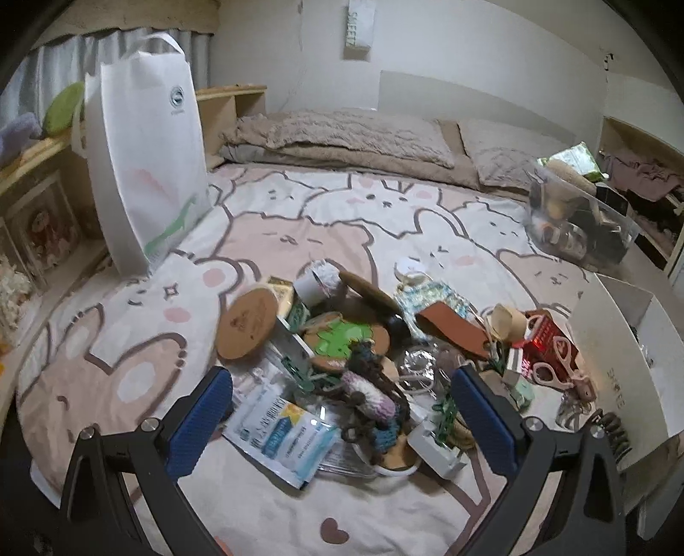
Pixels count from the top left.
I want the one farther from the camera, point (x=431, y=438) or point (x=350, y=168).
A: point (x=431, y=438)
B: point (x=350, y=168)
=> B: point (x=350, y=168)
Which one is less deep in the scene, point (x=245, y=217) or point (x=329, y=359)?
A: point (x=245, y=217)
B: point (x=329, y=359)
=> B: point (x=329, y=359)
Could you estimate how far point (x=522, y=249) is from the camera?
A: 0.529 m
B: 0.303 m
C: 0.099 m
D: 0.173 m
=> A: 0.529 m
